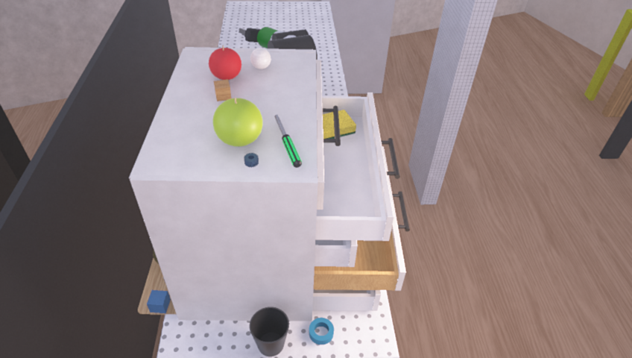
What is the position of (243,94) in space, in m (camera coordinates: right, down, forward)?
(-0.144, -0.168, 0.912)

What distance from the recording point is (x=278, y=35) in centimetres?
151.6

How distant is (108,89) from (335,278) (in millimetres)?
1008

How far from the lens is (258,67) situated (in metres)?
0.967

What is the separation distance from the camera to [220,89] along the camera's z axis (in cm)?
87.7

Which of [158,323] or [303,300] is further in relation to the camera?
[158,323]

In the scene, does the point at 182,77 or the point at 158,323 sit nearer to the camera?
the point at 182,77

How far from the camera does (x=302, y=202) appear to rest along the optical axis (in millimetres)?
765

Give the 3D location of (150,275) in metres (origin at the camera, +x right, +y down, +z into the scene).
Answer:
(-0.396, 0.232, 1.105)

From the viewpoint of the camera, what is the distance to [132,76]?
1707mm

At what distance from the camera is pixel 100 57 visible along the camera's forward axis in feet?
4.660

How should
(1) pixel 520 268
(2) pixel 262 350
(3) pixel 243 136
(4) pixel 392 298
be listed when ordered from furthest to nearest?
1. (1) pixel 520 268
2. (4) pixel 392 298
3. (2) pixel 262 350
4. (3) pixel 243 136

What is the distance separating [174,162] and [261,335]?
45.1 cm

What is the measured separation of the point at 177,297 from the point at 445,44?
1675mm

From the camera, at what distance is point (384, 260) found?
3.398ft

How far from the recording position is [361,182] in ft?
3.203

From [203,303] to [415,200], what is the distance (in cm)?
178.5

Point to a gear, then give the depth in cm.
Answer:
[251, 159], 75.2 cm
